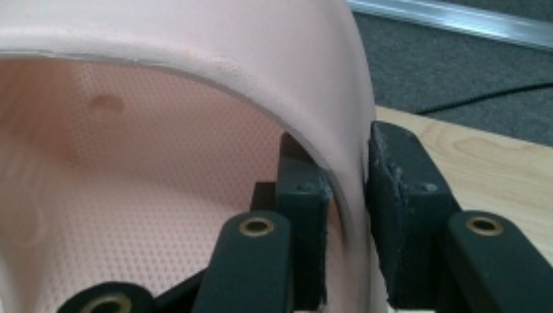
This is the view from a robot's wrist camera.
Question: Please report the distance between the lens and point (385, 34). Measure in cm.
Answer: 117.9 centimeters

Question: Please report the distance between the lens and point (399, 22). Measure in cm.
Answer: 118.8 centimeters

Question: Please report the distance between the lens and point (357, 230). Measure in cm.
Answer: 9.2 centimeters

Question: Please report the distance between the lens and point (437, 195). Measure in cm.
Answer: 7.4 centimeters

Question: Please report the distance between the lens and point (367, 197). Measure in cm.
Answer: 9.4 centimeters

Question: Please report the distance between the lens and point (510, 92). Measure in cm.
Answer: 105.8 centimeters

